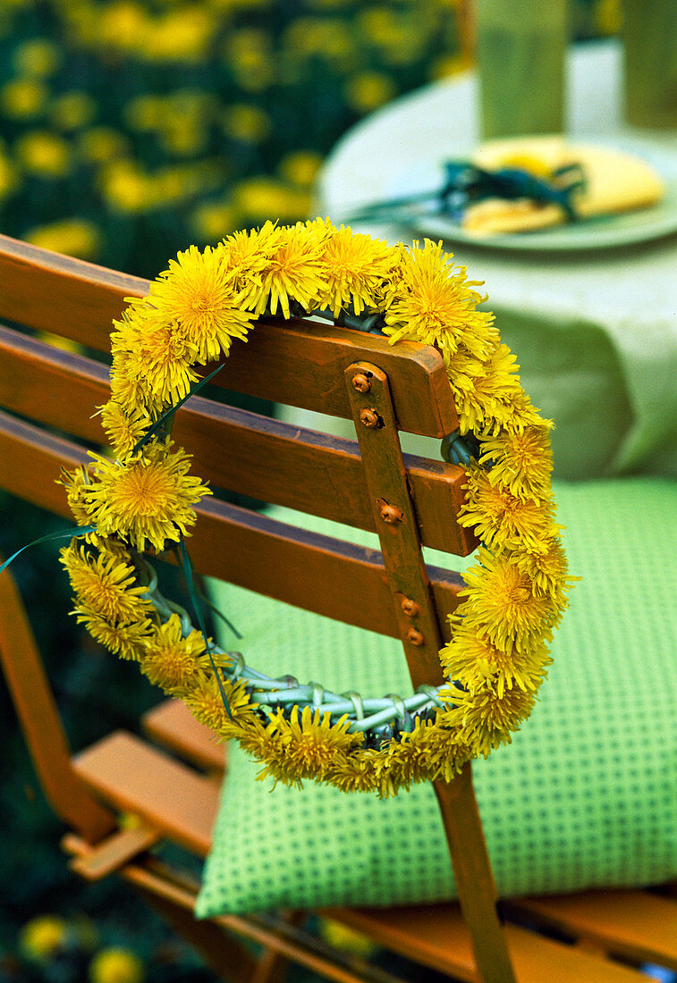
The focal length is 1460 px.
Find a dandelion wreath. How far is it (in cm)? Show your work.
Location: (168, 499)
Edge pixels: (219, 247), (432, 777)
Apparent size = sqrt((432 - 219)^2 + (777 - 247)^2) = 571 px
True size ≈ 21.0 cm
Depth = focal length * true size / apparent size = 1460 * 21.0 / 571 = 53.7 cm
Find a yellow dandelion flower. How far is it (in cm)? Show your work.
Location: (146, 498)
Edge pixels: (89, 508), (206, 485)
Apparent size = sqrt((206 - 89)^2 + (508 - 485)^2) = 119 px
True size ≈ 4.4 cm
Depth = focal length * true size / apparent size = 1460 * 4.4 / 119 = 54.0 cm
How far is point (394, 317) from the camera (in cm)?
50.2
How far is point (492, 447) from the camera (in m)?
0.518
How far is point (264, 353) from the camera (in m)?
0.527
